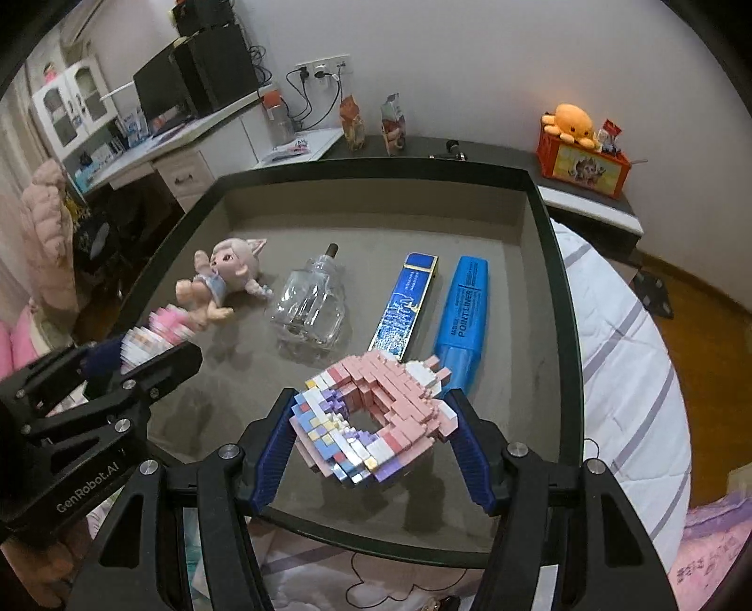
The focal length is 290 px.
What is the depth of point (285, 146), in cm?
102.7
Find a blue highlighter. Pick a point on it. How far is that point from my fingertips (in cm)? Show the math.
Where the fingertips would meet: pixel (372, 402), depth ≈ 12.9 cm
Blue highlighter: pixel (465, 306), depth ≈ 16.3 cm
Forward = object depth − fingertip depth = 16.3 − 12.9 = 3.4 cm
Right of the fingertips ≈ 5.4 cm
Down from the fingertips ≈ -4.6 cm
Total distance = √(forward² + right² + down²) = √(3.4² + 5.4² + (-4.6)²) = 7.9 cm
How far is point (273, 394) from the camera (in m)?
0.17
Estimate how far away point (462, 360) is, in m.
0.14
